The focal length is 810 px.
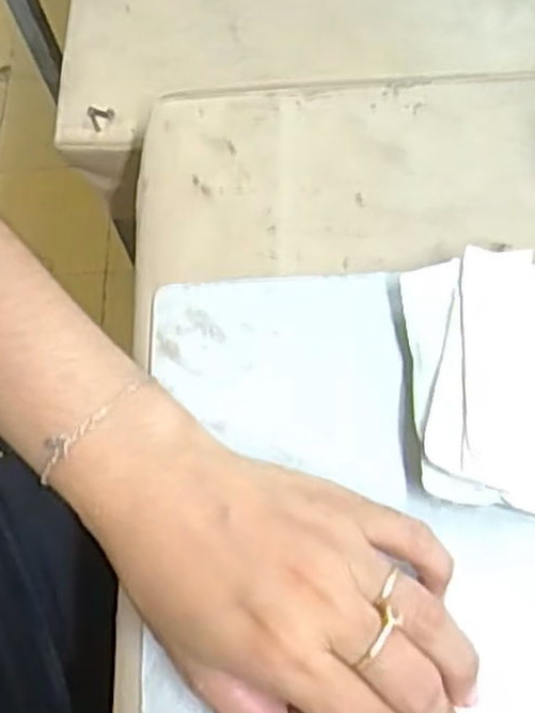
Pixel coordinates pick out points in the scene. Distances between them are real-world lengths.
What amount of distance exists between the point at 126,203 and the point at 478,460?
31.5 centimetres

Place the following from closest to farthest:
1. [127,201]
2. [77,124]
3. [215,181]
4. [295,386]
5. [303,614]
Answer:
[303,614] → [295,386] → [215,181] → [77,124] → [127,201]

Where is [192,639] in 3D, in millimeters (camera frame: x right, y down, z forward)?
(-24, 92, 276)

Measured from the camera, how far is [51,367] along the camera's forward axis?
0.973 feet

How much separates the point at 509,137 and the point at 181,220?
6.63 inches

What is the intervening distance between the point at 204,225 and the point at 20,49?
1.234 m

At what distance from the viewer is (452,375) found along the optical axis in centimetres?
33.0

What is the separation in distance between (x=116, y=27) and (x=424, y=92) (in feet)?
0.642

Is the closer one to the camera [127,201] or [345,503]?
[345,503]

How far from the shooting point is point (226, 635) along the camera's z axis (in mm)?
269

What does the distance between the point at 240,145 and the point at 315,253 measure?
0.073 m

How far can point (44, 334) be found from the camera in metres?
0.299

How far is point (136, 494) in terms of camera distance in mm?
287

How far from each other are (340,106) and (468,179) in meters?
0.077

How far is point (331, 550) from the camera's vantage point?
281 millimetres

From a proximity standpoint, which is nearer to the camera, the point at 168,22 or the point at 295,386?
the point at 295,386

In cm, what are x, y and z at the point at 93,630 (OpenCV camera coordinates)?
(-8.9, 13.9, 43.5)

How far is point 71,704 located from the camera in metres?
0.414

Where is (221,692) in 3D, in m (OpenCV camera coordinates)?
(-0.015, 0.113, 0.287)

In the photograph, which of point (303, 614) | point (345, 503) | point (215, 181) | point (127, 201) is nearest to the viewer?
point (303, 614)

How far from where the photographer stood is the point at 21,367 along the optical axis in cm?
29.5

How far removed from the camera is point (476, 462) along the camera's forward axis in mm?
315

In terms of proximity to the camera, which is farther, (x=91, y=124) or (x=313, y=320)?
(x=91, y=124)
